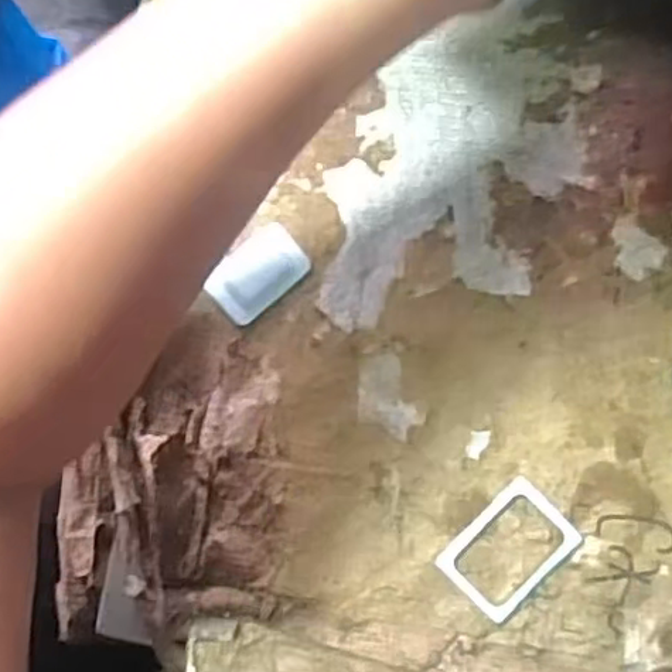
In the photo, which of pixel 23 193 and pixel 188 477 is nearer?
pixel 23 193

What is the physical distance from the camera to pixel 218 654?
11.21 inches

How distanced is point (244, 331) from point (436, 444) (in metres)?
0.091

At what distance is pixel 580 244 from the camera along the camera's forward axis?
1.120ft

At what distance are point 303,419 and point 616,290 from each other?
0.443ft

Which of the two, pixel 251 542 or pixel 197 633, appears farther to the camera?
pixel 251 542

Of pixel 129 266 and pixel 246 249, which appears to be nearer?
pixel 129 266

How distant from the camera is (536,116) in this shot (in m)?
0.351

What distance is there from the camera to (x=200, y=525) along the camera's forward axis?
1.088 ft

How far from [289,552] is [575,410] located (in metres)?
0.127

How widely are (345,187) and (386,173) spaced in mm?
18

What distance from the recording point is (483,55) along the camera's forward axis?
356 millimetres

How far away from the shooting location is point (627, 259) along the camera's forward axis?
13.37 inches

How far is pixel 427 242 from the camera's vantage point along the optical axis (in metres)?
0.346

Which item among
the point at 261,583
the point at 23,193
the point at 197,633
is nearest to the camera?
the point at 23,193

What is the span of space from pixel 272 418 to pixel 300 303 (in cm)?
4.9

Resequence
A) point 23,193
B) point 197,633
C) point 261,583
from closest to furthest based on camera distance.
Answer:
1. point 23,193
2. point 197,633
3. point 261,583

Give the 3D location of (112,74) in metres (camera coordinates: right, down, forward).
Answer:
(-0.058, -0.067, 0.215)

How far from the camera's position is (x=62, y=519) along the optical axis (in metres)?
0.350

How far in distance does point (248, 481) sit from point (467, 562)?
9.3 centimetres

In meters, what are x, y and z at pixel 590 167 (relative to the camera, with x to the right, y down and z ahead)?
(0.103, -0.068, 0.347)

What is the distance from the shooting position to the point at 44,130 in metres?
0.214

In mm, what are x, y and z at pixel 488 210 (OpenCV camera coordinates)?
(62, -51, 346)
